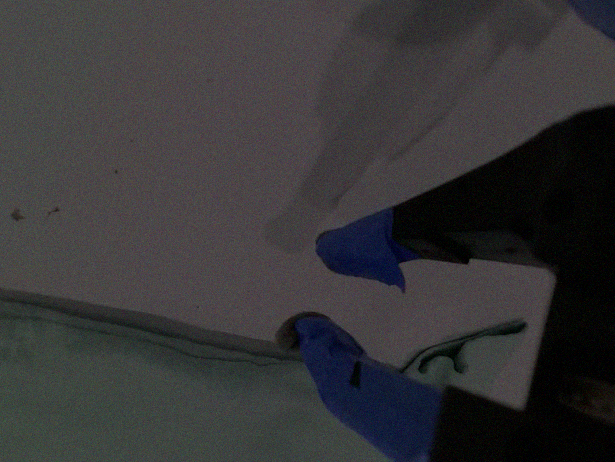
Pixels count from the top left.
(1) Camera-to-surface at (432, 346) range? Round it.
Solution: About 9 inches
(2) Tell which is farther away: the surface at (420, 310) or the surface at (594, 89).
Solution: The surface at (420, 310)
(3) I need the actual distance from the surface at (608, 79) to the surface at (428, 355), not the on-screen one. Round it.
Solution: About 6 inches
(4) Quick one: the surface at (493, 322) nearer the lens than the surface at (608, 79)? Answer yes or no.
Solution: No
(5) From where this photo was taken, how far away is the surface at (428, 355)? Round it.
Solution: About 9 inches
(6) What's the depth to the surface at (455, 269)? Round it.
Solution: About 8 inches
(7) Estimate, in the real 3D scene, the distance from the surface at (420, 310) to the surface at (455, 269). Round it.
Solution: About 1 inch
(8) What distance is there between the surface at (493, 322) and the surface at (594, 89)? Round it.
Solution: About 6 inches
